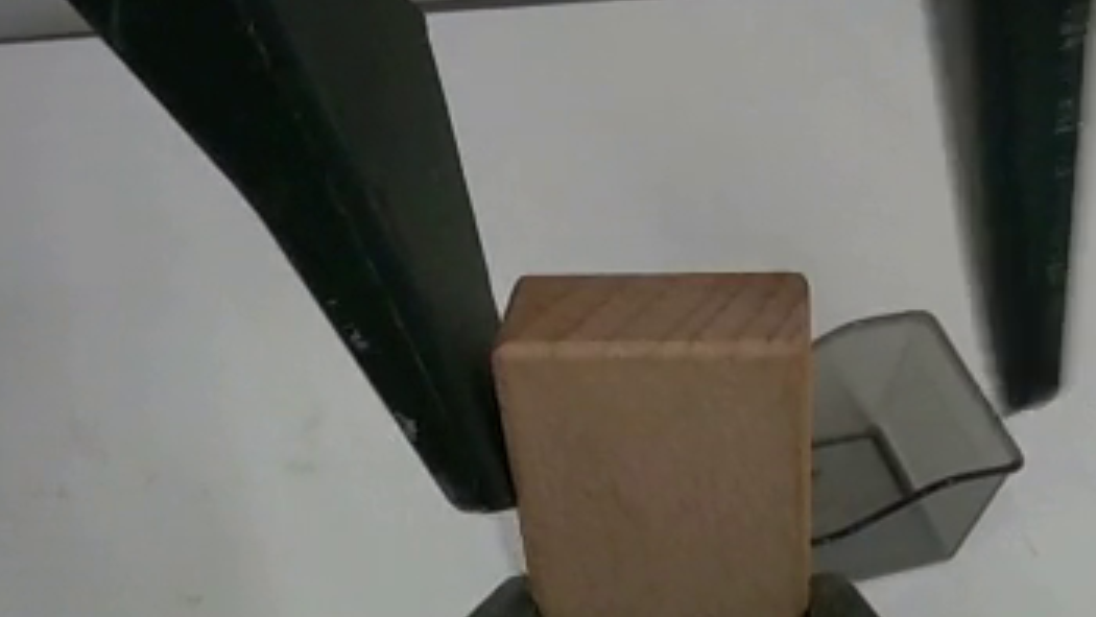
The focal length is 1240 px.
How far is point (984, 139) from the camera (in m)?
0.11
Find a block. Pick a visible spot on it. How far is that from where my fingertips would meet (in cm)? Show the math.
Where the fingertips would meet: pixel (682, 604), depth: about 14.9 cm
Block: pixel (652, 389), depth: about 12.2 cm
Forward = object depth - fingertip depth = 12.2 - 14.9 = -2.7 cm
Right of the fingertips: about -0.2 cm
Down from the fingertips: about -2.5 cm
Straight-line distance = sqrt(forward^2 + right^2 + down^2) = sqrt((-2.7)^2 + (-0.2)^2 + (-2.5)^2) = 3.7 cm
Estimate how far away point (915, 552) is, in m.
0.48
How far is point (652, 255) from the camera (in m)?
0.57
